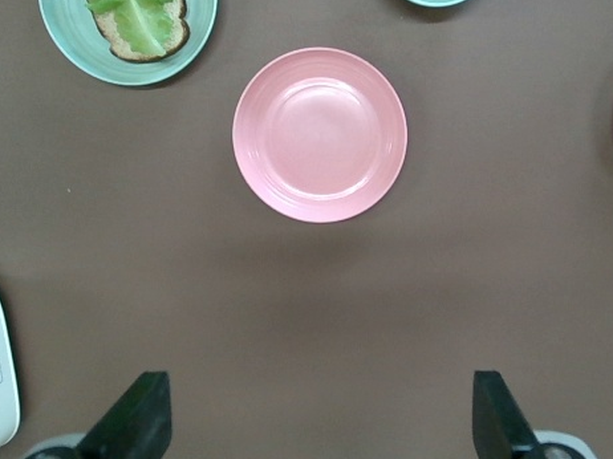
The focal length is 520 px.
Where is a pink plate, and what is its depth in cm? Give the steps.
Pixel: (320, 129)
Endpoints: (258, 73), (381, 197)
Span in the image = sqrt((381 - 258)^2 + (197 - 73)^2) = 175 px
True span: about 19.8 cm
Depth = focal length * true span / span in the image = 520 * 19.8 / 175 = 58.8 cm
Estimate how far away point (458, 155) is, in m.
0.61
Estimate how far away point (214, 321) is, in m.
0.64
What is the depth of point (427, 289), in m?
0.63
